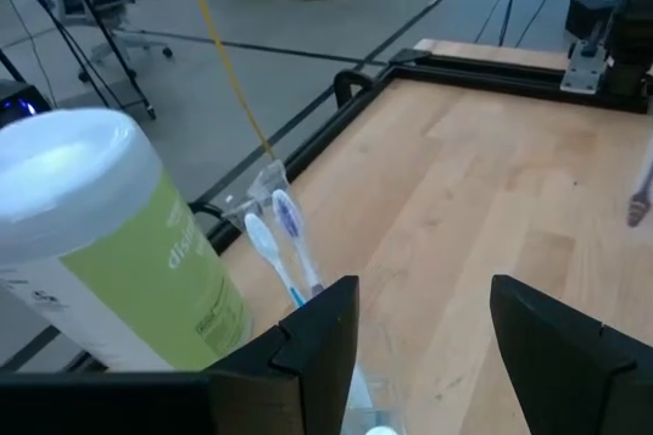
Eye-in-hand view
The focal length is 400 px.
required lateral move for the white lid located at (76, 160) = left
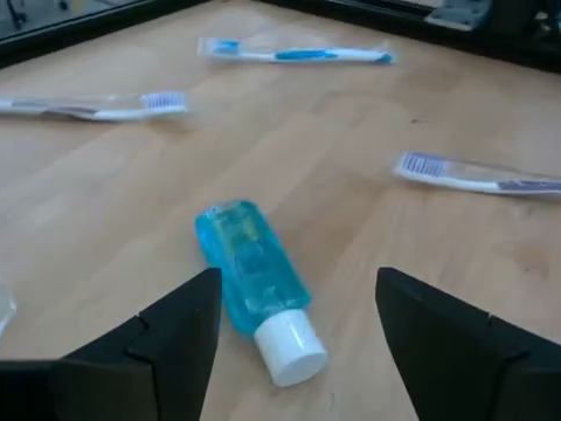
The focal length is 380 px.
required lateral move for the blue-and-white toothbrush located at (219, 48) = left
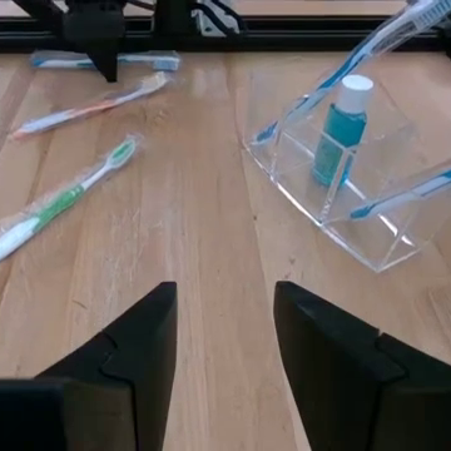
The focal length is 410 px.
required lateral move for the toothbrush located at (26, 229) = left
